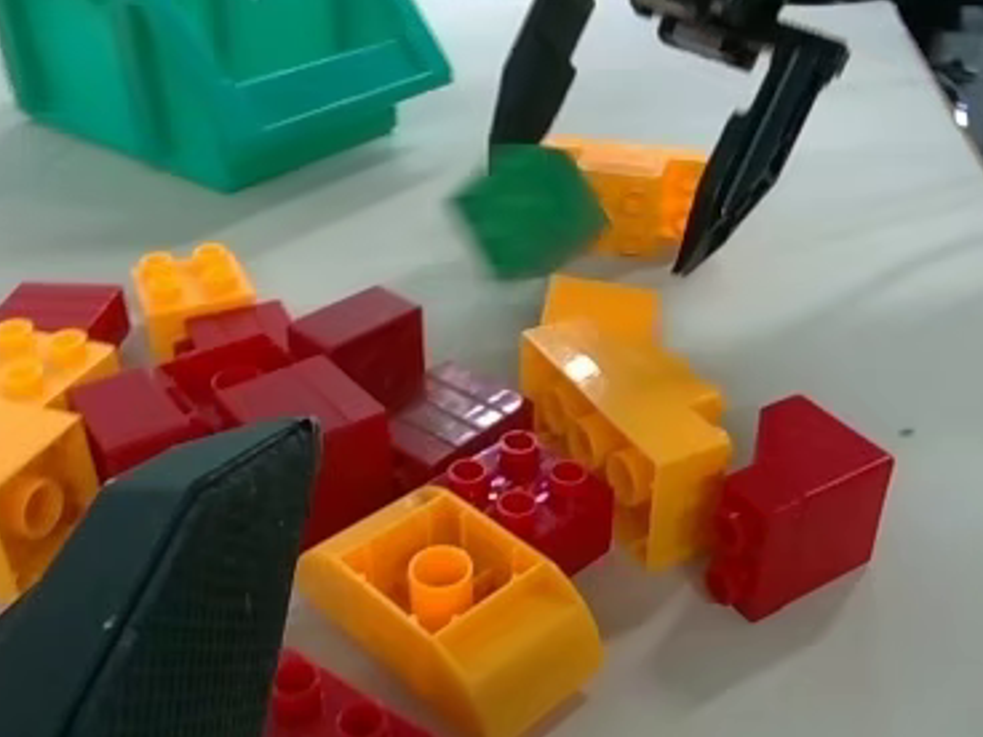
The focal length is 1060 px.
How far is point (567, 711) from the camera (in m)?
0.204
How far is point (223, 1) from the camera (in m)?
0.506
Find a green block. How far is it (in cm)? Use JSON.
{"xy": [530, 209], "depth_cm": 33.1}
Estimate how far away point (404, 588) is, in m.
0.211
